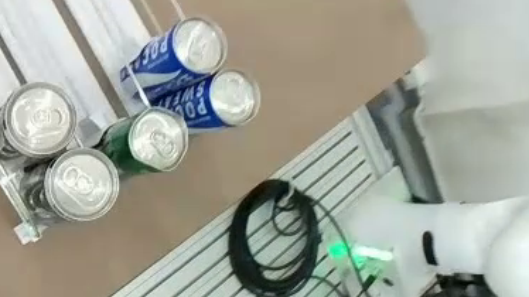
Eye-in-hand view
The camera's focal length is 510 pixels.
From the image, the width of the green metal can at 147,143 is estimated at 4.7 centimetres.
